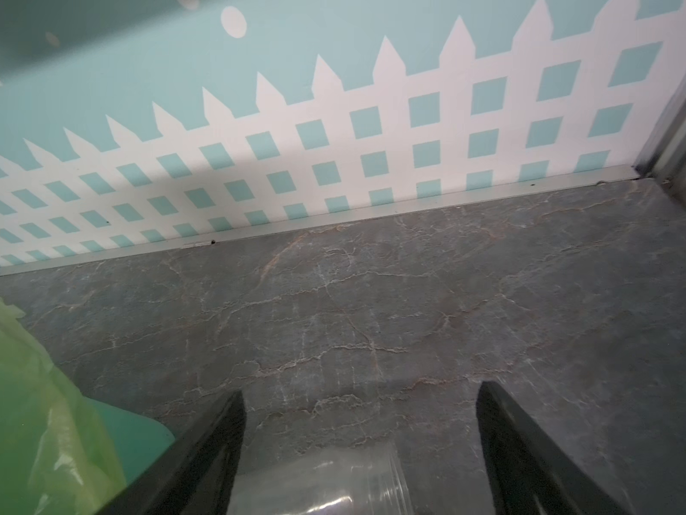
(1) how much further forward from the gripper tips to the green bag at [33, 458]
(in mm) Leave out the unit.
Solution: 12
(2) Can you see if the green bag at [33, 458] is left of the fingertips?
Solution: Yes
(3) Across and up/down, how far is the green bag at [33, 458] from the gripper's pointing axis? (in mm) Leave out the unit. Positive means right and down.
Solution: [-144, 48]
